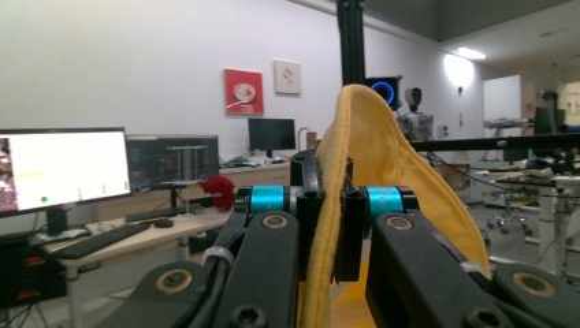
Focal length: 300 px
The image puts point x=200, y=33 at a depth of 3.20m.
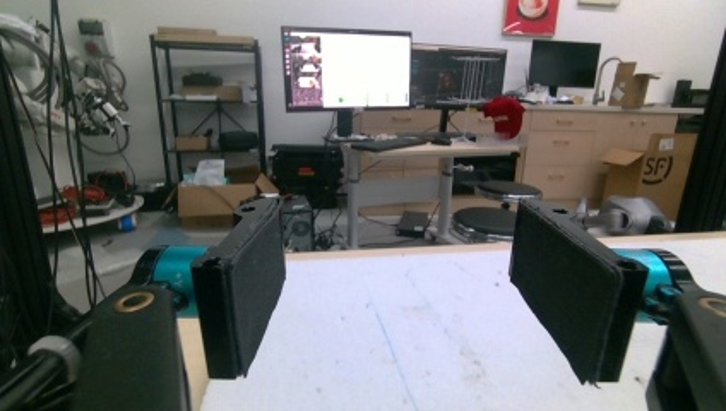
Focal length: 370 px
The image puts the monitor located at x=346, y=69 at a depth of 1.72m.
